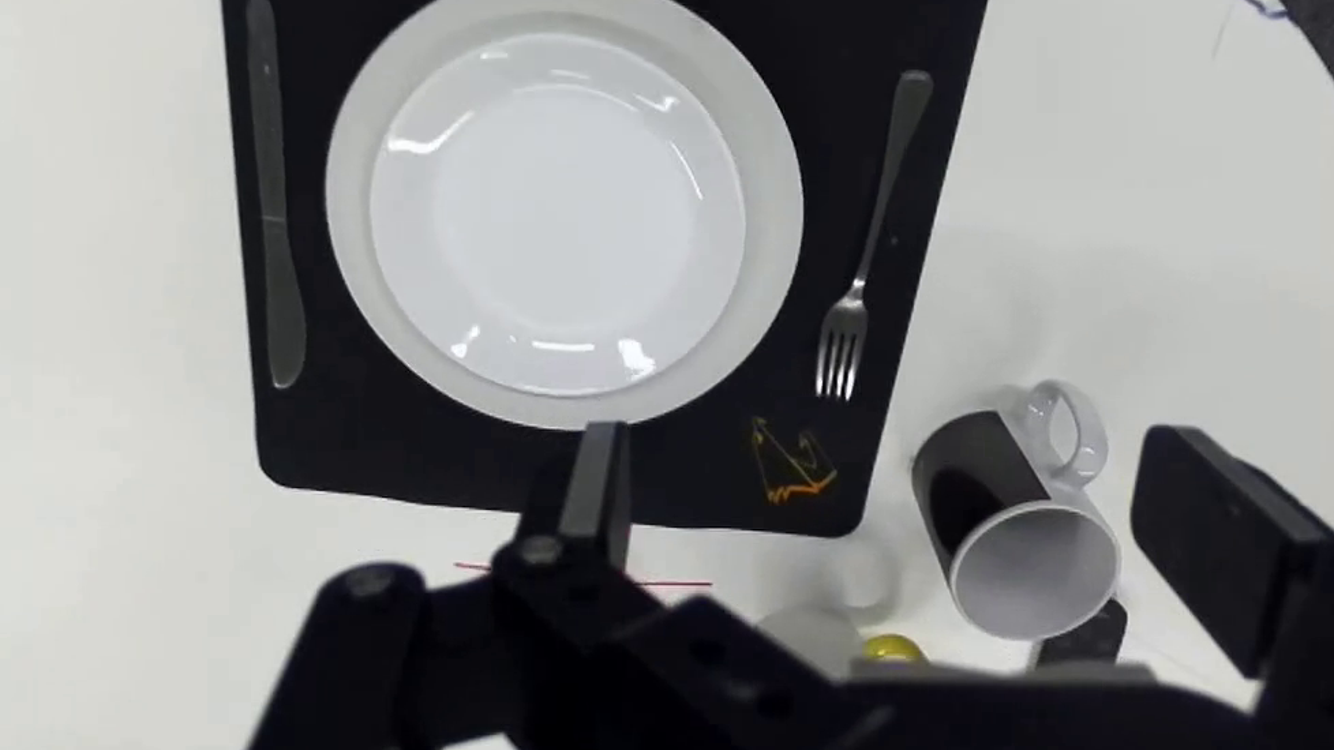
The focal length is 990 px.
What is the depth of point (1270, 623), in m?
0.130
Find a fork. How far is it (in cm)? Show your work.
Location: (846, 319)
Opposite edges: (827, 397), (913, 70)
Size in the image = sqrt((913 - 827)^2 + (397 - 70)^2) = 338 px
Physical size: about 18.9 cm
Distance from the camera = focal length * physical size / size in the image = 990 * 18.9 / 338 = 55.4 cm
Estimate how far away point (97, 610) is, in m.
0.637
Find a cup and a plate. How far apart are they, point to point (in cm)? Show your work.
Cup: pixel (1027, 548), depth: about 51.5 cm
Plate: pixel (566, 169), depth: about 50.4 cm
Difference across the image: about 30.7 cm
Depth difference = 51.5 - 50.4 = 1.1 cm
Total distance = sqrt(difference across the image^2 + depth difference^2) = sqrt(30.7^2 + 1.1^2) = 30.7 cm
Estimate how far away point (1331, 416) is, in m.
0.598
